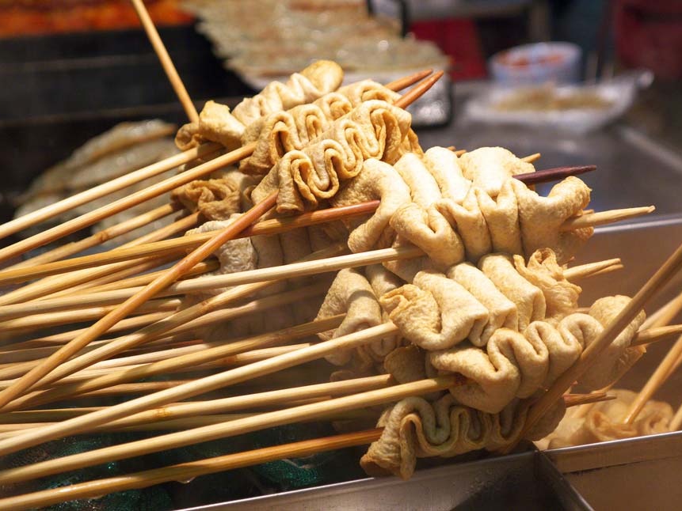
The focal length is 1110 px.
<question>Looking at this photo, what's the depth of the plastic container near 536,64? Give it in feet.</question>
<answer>Approx. 4.7 feet</answer>
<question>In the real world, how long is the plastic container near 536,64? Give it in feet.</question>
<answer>Approx. 0.4 feet</answer>
